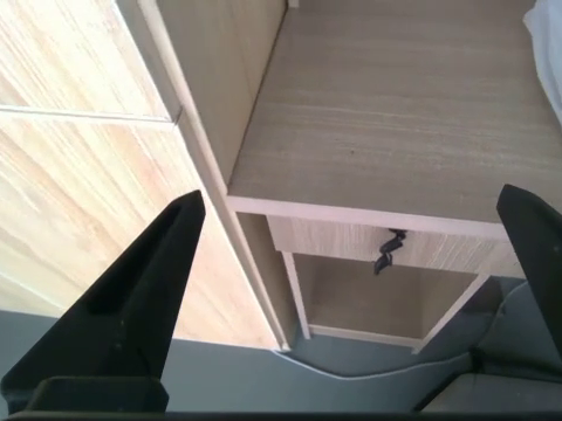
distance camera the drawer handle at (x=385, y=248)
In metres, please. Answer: I'd say 0.38 m.
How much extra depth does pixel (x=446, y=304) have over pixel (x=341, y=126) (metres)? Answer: Pixel (x=446, y=304) sits 0.22 m further back.
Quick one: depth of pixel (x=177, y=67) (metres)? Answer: Estimated at 0.26 m.
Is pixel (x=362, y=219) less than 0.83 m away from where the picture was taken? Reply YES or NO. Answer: YES.
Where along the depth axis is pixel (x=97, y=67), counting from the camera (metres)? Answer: I'd estimate 0.25 m.
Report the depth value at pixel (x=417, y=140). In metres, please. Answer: 0.39 m, roughly.
